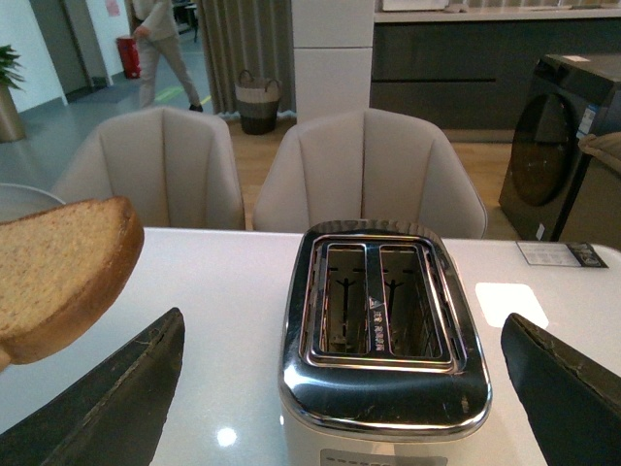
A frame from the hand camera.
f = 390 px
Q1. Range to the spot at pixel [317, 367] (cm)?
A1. 27.5 centimetres

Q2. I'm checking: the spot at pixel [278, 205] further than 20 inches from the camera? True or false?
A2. True

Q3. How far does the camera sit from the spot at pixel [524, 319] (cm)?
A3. 9.5 centimetres

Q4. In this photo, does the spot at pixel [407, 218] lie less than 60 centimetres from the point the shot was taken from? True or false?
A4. False

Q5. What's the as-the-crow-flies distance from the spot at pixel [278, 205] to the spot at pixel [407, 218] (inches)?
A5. 11.9 inches

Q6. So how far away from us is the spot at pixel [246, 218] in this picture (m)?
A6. 0.954 metres

